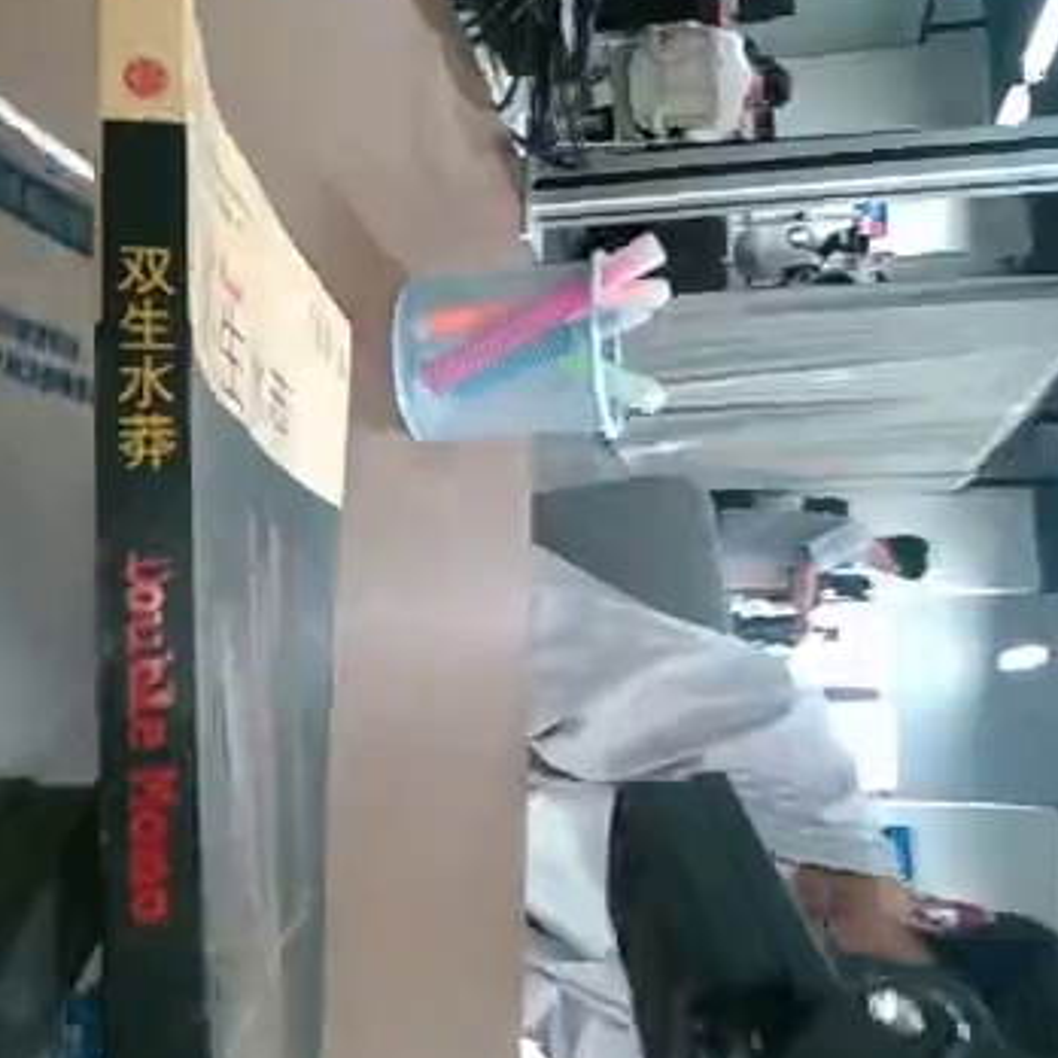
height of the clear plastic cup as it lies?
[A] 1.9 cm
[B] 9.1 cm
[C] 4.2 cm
[B]
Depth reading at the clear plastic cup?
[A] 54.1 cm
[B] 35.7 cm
[A]
